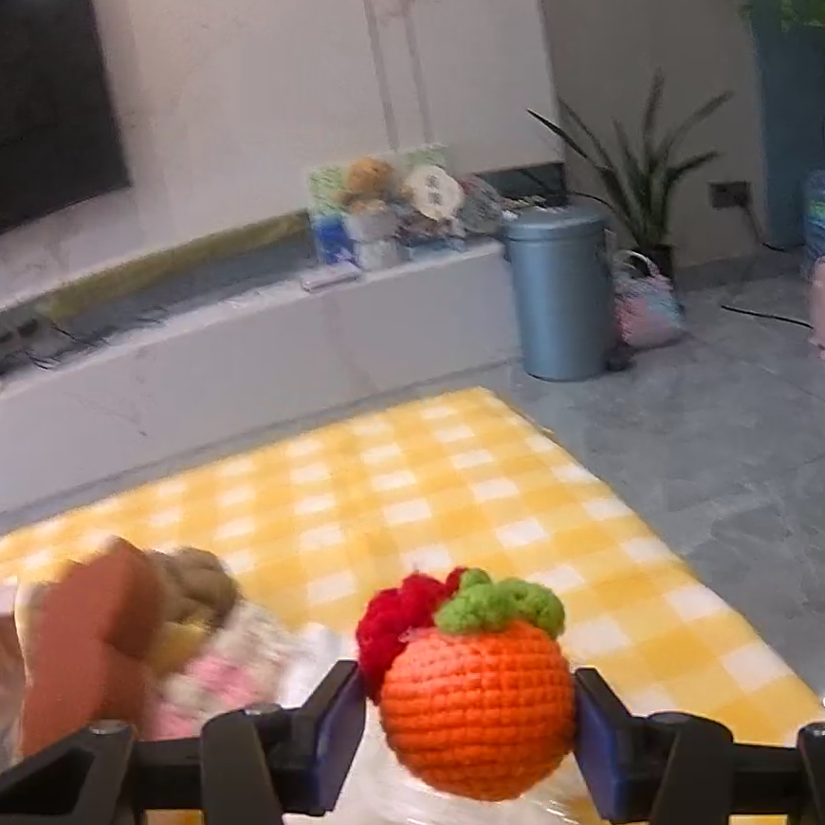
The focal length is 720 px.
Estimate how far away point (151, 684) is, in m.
0.265
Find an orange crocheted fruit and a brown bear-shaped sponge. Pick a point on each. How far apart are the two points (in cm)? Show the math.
Orange crocheted fruit: at (477, 711), depth ≈ 11.0 cm
Brown bear-shaped sponge: at (102, 613), depth ≈ 26.5 cm
Offset across the image ≈ 15.3 cm
Depth offset = 26.5 − 11.0 = 15.5 cm
Total distance = √(offset across the image² + depth offset²) = √(15.3² + 15.5²) = 21.8 cm
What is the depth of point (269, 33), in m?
1.460
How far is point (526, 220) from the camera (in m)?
1.541
